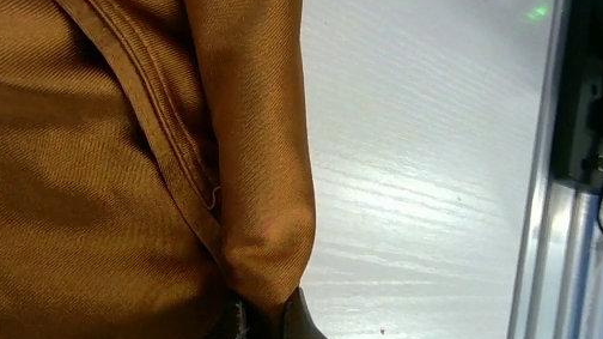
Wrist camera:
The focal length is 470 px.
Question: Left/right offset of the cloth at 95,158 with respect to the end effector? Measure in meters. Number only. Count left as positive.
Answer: 0.04

